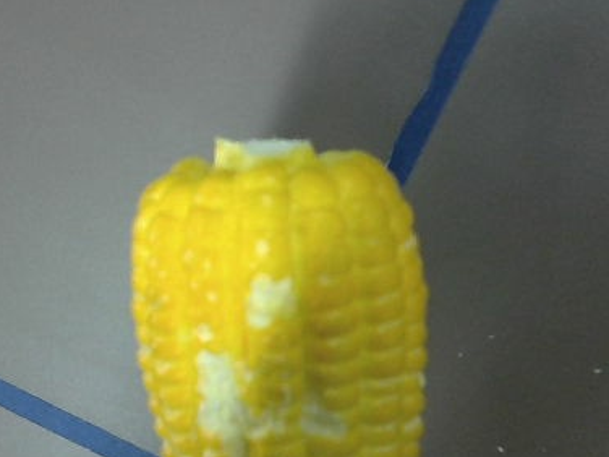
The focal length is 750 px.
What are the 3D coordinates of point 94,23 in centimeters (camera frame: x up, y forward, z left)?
(7.8, 28.0, 7.9)

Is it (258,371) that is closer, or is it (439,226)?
(258,371)

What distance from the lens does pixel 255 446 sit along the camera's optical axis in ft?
0.36

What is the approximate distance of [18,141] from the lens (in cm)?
28.1

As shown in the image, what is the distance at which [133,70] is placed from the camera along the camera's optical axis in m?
0.28

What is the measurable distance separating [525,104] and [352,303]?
7.72 inches

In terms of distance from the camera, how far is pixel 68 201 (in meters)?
0.28

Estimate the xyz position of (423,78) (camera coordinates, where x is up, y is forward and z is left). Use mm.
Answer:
(55, 282, -43)

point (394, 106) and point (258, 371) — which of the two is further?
point (394, 106)

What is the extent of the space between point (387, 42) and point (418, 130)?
0.111ft

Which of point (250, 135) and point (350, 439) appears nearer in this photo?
point (350, 439)

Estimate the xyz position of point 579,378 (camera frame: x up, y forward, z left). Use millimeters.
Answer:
(-55, 287, -100)

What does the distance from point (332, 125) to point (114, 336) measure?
11.6 centimetres

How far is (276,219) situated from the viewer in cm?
10.8

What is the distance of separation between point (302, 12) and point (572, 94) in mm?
102

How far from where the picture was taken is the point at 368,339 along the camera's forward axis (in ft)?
0.36

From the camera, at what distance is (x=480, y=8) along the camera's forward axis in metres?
0.28

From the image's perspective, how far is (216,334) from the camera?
0.11 meters

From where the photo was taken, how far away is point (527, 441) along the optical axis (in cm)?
28.8

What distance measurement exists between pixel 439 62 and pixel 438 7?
0.064 feet

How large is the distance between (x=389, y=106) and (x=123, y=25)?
0.341 feet
